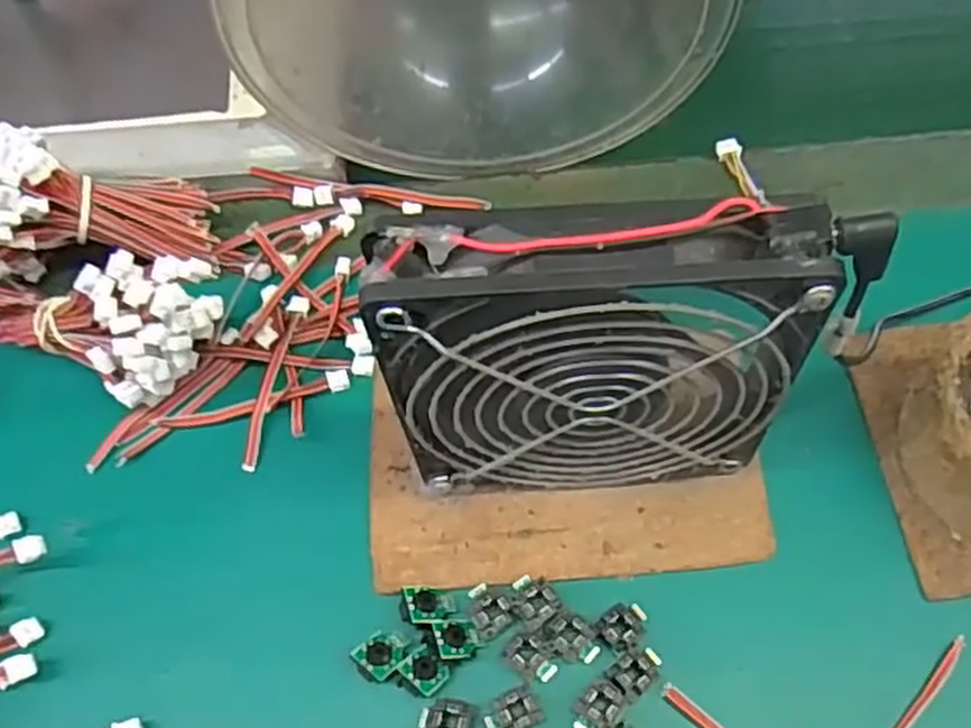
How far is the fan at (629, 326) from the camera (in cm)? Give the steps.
Edges: (359, 302), (885, 272)
Physical size ≈ 16.2 cm
Apparent size = √((885 − 359)² + (302 − 272)²) = 527 px
Focal length ≈ 820 px
Depth = focal length × physical size / apparent size = 820 × 16.2 / 527 = 25.2 cm
